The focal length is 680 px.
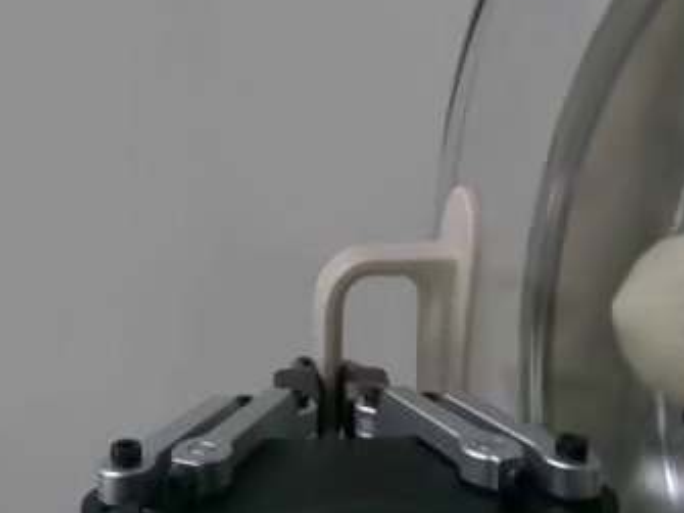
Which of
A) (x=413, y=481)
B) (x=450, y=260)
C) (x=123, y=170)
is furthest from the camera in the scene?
(x=123, y=170)

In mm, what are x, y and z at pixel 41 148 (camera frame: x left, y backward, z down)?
(226, -485, -81)

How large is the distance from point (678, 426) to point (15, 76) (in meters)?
0.480

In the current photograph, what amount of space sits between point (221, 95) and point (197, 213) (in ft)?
0.299

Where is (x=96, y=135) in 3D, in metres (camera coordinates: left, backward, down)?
(0.185, -0.489, -0.090)

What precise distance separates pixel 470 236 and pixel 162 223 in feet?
1.025

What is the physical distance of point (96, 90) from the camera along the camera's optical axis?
0.487 m

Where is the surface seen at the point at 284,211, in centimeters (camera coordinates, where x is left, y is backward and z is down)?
(4.4, -50.9, -3.4)

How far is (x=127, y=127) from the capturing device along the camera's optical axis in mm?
491

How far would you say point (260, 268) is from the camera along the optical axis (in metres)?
0.509

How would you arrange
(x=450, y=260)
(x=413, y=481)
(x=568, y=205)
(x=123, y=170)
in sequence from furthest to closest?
1. (x=123, y=170)
2. (x=568, y=205)
3. (x=450, y=260)
4. (x=413, y=481)

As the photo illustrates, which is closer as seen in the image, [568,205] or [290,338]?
[568,205]

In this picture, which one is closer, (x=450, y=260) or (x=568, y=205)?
(x=450, y=260)

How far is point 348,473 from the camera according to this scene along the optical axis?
15.6cm

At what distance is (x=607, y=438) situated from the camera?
1.173 feet

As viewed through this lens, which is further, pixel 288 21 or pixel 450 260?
pixel 288 21

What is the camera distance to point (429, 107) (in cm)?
51.8

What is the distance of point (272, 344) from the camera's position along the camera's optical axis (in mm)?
515

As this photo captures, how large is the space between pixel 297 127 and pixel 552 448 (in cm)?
38.2

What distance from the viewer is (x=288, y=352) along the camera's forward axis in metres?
0.517

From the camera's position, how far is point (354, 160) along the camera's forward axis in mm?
513

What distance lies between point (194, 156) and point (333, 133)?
106 mm

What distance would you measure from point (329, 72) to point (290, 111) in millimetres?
42
